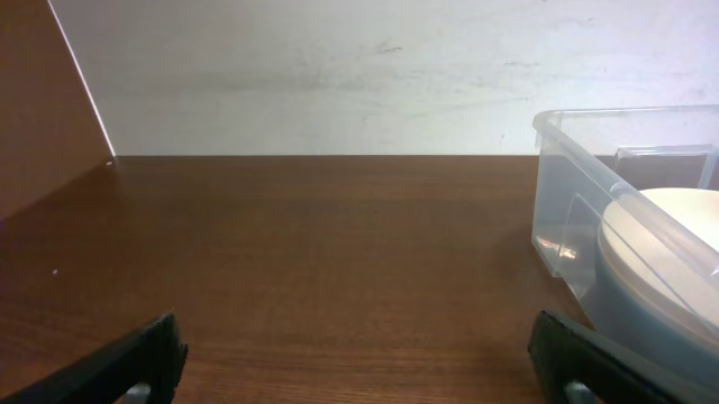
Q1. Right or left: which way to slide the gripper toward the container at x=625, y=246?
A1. right

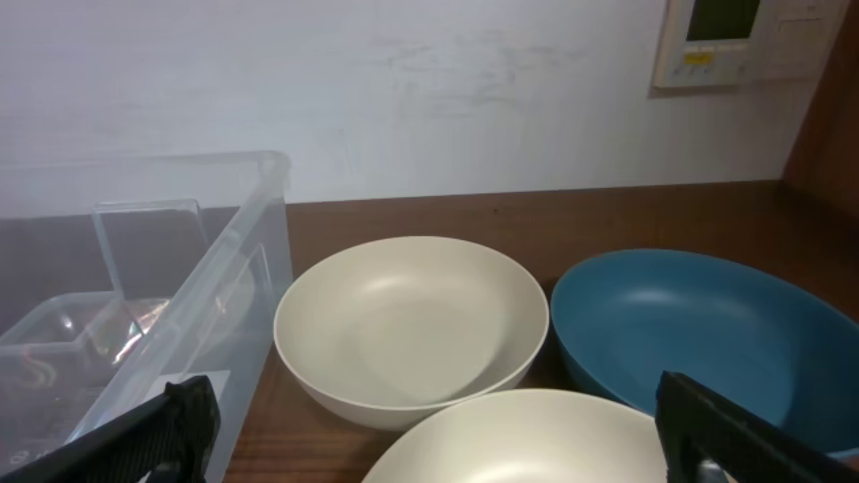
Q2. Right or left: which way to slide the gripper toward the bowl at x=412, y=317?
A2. left

